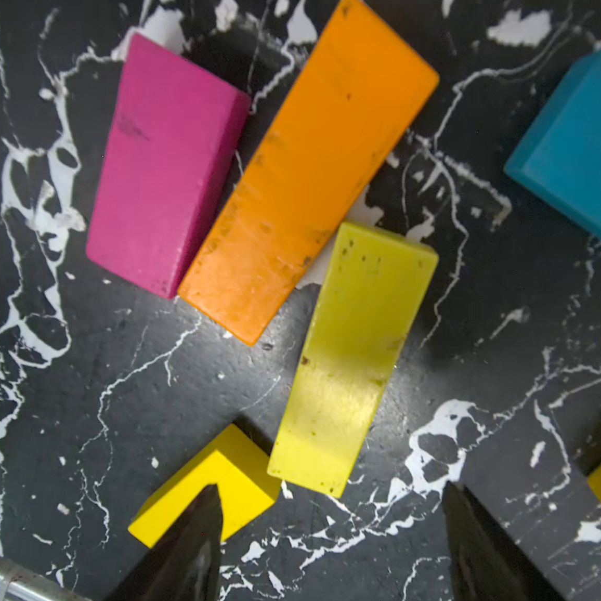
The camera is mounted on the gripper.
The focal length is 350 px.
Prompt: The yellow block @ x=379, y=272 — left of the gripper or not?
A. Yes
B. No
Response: B. No

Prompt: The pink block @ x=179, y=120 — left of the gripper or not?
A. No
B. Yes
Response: B. Yes

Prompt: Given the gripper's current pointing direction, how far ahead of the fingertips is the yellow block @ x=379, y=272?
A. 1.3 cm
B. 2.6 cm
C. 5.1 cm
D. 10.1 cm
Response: B. 2.6 cm

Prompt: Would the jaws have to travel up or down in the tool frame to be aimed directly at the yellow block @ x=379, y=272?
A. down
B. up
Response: B. up

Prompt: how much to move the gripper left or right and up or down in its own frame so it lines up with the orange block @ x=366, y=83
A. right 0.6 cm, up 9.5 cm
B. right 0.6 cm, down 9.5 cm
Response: A. right 0.6 cm, up 9.5 cm

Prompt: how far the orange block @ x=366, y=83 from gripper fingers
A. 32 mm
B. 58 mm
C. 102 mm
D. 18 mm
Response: C. 102 mm

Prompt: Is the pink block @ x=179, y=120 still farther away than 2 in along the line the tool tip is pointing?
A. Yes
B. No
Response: B. No

